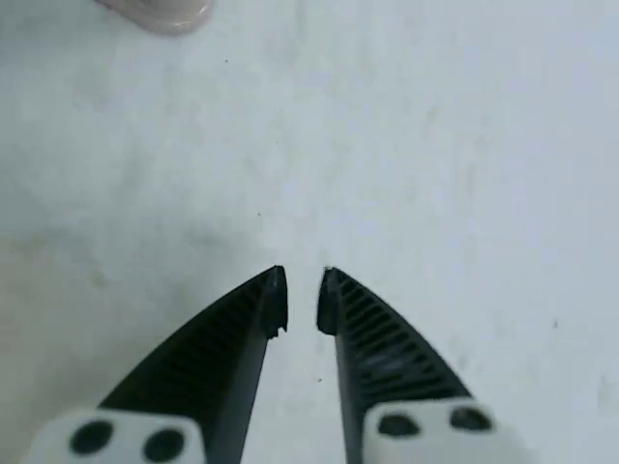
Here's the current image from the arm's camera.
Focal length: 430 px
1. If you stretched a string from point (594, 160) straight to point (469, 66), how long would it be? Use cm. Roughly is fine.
About 11 cm
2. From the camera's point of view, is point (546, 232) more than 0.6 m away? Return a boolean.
False
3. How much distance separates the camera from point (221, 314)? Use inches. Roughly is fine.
About 4 in
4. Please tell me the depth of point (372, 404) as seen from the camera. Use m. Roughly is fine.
About 0.09 m
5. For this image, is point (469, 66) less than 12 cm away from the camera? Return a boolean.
False
